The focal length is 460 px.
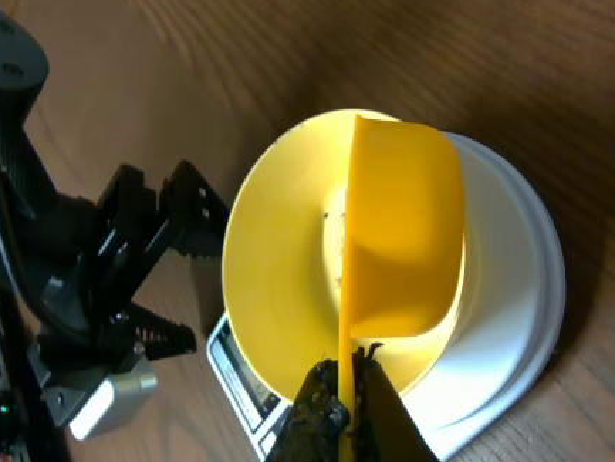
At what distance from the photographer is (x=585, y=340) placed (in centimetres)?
19.2

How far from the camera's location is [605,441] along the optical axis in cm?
18.2

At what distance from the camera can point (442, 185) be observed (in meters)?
0.107

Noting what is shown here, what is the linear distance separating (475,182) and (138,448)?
35.3cm

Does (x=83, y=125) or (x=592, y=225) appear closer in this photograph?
(x=592, y=225)

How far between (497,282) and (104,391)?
0.177 m

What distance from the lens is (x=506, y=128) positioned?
226 millimetres

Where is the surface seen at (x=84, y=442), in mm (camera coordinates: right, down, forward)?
(-211, 201, 444)

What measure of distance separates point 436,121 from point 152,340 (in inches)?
9.18

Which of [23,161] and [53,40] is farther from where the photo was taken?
[53,40]

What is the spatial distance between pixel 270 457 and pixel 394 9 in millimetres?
279

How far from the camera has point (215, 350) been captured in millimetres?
319

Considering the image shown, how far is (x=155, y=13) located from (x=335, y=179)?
1.126 feet

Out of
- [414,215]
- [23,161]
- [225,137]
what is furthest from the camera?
[225,137]

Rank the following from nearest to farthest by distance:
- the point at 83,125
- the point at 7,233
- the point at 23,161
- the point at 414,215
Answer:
the point at 414,215 < the point at 7,233 < the point at 23,161 < the point at 83,125

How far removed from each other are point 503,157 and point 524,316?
87 millimetres

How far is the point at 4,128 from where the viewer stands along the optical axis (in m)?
0.180

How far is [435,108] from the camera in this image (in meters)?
0.252

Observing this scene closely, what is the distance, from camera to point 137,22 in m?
0.483

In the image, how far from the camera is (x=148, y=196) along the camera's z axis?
0.261m

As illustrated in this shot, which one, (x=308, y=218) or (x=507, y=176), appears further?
(x=308, y=218)

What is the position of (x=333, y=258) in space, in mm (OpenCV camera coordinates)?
(14, 14, 239)

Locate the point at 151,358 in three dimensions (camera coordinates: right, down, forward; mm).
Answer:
(-105, 86, 316)
